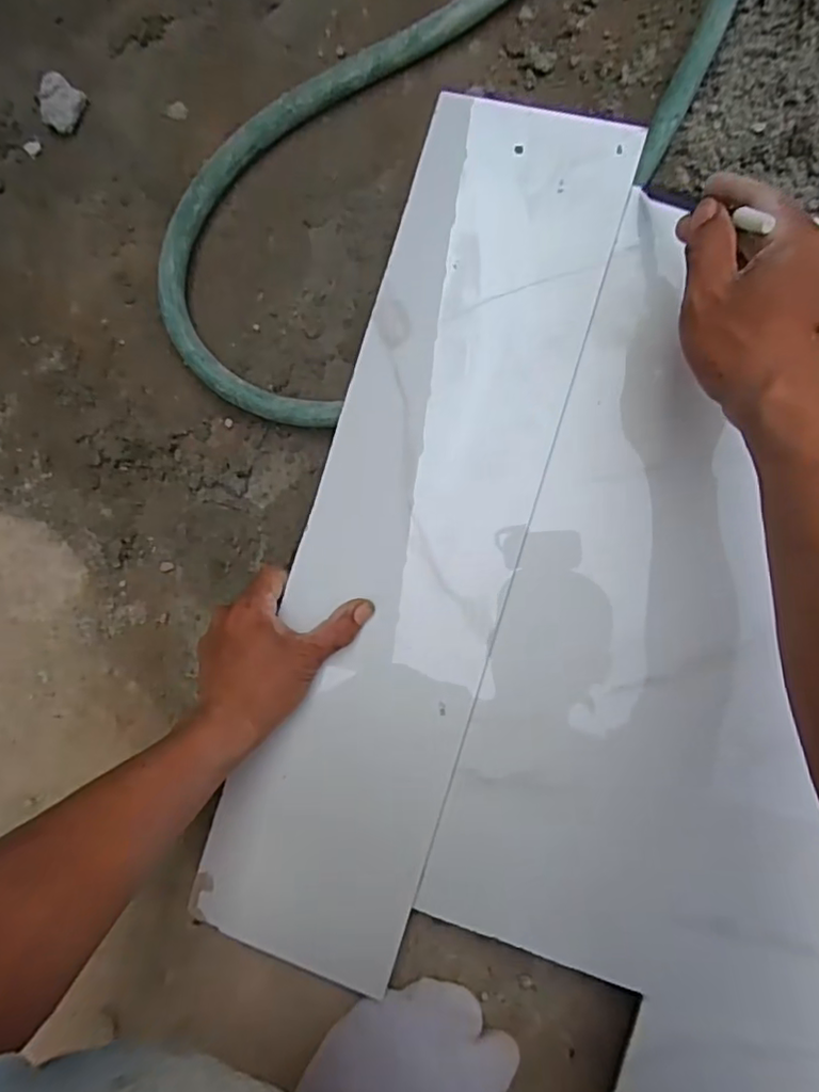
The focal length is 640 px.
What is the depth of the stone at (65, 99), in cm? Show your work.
Edges: (38, 86), (82, 118)
True size ≈ 4.3 cm
Apparent size = √((82 - 38)² + (118 - 86)²) = 54 px
Depth = focal length · true size / apparent size = 640 · 4.3 / 54 = 51.0 cm
